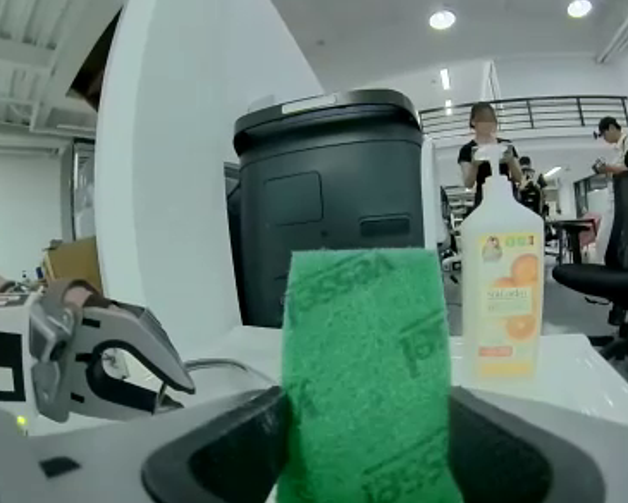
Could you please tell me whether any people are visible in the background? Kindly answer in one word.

Yes

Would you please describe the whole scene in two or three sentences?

A gripper holds a green scouring sponge in front of a white surface, with a translucent bottle and a large dark bin-like container behind it. Another grey gripper is visible at the left. In the background is a bright indoor space with people, an office chair and a railed upper level.

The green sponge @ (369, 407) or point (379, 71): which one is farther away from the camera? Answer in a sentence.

Comparing how far the green sponge @ (369, 407) and point (379, 71) are from the camera, the farther is point (379, 71).

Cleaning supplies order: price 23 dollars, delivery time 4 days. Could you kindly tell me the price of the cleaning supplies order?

23 dollars

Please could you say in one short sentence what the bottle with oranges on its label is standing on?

It is standing on a white surface.

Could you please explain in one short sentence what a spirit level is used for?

A spirit level is used to check whether a surface is perfectly horizontal or vertical.

